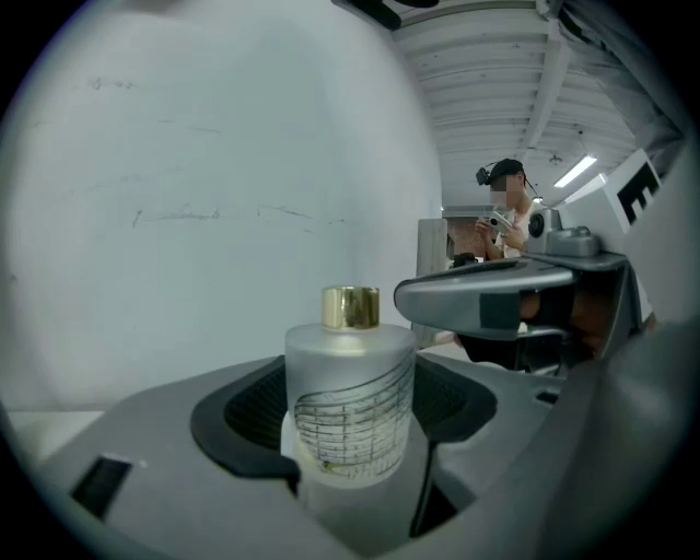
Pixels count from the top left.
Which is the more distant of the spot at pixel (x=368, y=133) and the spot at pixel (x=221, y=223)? The spot at pixel (x=368, y=133).
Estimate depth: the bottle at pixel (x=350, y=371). 5.3 centimeters.
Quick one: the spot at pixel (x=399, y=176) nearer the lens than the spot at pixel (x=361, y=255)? No.
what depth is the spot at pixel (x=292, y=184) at 20.7 centimeters.
